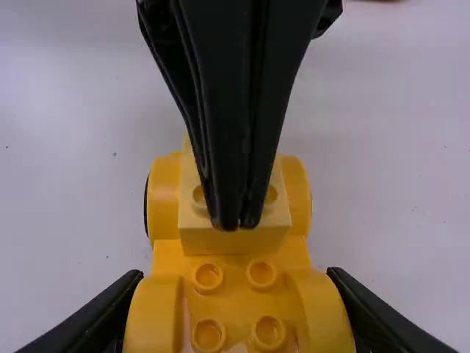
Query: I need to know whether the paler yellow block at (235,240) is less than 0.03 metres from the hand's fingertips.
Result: Yep.
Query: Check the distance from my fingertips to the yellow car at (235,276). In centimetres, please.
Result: Approx. 0.8 centimetres.
